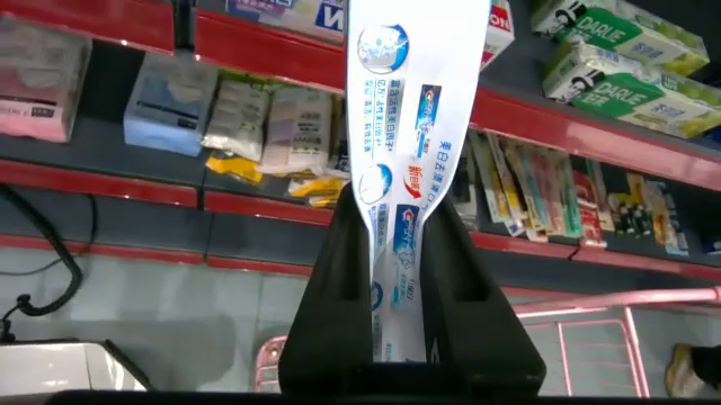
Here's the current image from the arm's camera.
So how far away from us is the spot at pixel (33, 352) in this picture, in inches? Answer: The z-distance from the camera to the spot at pixel (33, 352) is 33 inches.
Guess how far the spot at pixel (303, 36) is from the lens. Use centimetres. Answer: The range from the camera to the spot at pixel (303, 36) is 31 centimetres.
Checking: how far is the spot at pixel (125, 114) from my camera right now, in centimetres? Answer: The spot at pixel (125, 114) lies at roughly 61 centimetres from the camera.
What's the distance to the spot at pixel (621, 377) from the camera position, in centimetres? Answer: The estimated depth of the spot at pixel (621, 377) from the camera is 148 centimetres.
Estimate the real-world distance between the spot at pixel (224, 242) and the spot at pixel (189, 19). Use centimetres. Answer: distance from the spot at pixel (224, 242) to the spot at pixel (189, 19) is roughly 81 centimetres
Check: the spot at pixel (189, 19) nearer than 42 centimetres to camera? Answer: Yes
